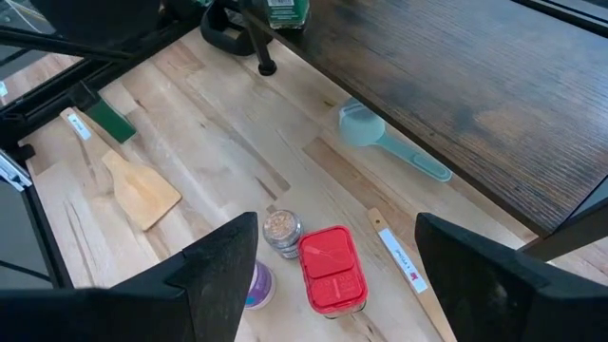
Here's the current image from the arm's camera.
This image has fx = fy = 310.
How far from the camera would you say the red jar at (334, 279) is? Report lengths in mm. Leave out the unit.
249
is the red jar at (334, 279) thinner than 20 mm across
(yes/no)
No.
How long is the red jar at (334, 279) in reality? Report lengths in mm. Leave out the unit.
69
